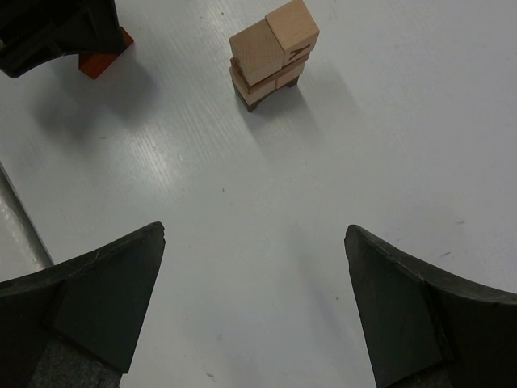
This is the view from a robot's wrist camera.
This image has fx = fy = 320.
**Question:** What's the sideways correction so the jaws line up with the wood block tower located at <271, 50>?
**Answer:** 0.9cm to the right.

**Question:** Please tell me the depth of the wood block tower located at <271, 50> as seen from the camera.
**Answer:** 22.6cm.

